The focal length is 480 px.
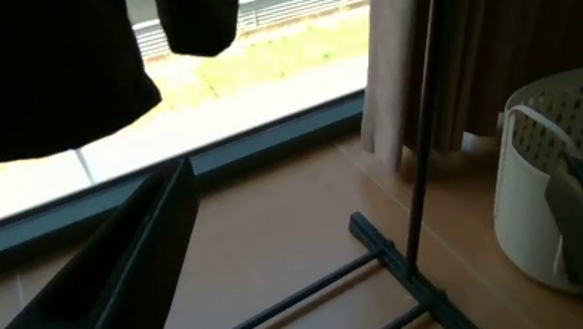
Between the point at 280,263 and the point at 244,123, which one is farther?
the point at 244,123

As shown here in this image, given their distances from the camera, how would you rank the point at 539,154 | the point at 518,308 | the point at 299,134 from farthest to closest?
1. the point at 299,134
2. the point at 539,154
3. the point at 518,308

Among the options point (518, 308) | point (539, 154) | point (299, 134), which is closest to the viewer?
point (518, 308)

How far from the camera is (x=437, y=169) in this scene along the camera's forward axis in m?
1.251

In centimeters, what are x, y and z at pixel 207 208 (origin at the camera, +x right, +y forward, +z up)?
(-20.2, 121.1, -10.7)

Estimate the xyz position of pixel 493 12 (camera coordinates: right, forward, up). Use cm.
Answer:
(45.9, 107.9, 34.6)

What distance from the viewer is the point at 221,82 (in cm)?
122.7

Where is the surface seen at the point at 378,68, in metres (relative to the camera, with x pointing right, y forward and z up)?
(0.196, 1.088, 0.214)

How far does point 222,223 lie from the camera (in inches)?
45.78

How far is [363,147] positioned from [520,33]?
1.587 feet

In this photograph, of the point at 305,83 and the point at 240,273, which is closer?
the point at 240,273

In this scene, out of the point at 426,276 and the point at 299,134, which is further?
the point at 299,134

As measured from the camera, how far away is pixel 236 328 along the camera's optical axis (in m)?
0.898

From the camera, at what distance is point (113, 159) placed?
1.227 meters

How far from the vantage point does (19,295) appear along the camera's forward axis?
41.46 inches

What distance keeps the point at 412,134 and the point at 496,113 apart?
0.776 feet

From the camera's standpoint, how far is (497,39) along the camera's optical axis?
1111 millimetres

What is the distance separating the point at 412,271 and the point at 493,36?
0.590m

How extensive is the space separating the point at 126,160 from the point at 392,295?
723 millimetres

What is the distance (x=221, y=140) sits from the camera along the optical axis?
50.80 inches

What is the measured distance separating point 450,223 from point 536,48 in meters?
0.586

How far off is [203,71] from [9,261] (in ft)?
1.955

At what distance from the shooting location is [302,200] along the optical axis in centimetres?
119.9
